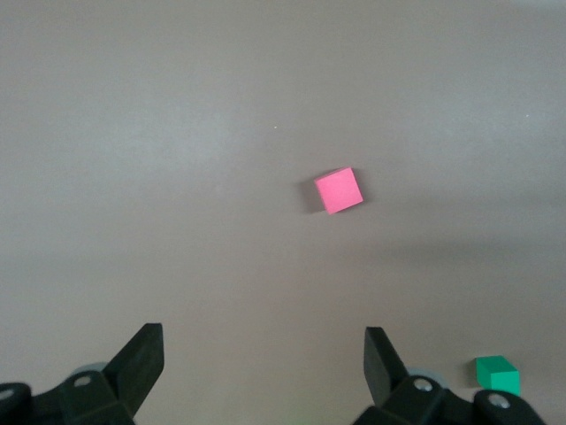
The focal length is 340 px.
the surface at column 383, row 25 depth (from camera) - 56.9 cm
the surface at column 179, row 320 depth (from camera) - 65.6 cm
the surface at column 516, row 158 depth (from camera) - 59.5 cm
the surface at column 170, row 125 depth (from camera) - 60.3 cm
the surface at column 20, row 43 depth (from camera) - 59.0 cm
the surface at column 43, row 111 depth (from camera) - 60.6 cm
